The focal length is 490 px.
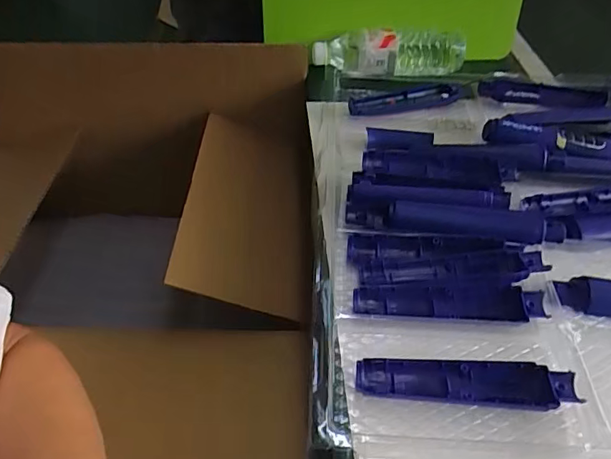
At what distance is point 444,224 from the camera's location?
493 mm

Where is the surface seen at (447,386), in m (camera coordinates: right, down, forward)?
(0.114, 0.127, 0.398)

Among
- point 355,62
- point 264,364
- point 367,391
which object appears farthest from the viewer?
point 355,62

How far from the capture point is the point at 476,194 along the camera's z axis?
520 mm

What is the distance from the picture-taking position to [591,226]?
1.684ft

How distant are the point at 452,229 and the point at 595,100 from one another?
37.5cm

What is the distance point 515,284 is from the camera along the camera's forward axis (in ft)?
1.48

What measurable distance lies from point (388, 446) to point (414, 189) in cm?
26.9

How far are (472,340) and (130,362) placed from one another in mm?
511

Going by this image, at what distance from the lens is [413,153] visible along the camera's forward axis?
0.58 meters

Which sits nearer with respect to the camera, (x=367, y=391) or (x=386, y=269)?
(x=367, y=391)

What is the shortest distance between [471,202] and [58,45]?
727 mm

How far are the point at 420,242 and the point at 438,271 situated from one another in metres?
0.04

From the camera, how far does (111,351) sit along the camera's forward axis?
729 millimetres

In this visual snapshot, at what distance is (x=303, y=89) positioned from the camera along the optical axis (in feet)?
2.44

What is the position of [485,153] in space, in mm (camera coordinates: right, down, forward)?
(208, -88, 571)

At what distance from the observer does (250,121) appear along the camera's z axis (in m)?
0.80

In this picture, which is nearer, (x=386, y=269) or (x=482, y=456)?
(x=482, y=456)

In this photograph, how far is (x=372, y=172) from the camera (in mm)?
543

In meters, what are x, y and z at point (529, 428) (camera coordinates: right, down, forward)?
(0.170, 0.152, 0.376)

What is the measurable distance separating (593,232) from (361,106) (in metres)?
0.33

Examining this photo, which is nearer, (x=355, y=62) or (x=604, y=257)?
(x=604, y=257)

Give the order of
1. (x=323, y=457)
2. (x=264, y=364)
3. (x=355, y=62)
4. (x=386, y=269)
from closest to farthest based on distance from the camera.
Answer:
(x=323, y=457) → (x=386, y=269) → (x=264, y=364) → (x=355, y=62)
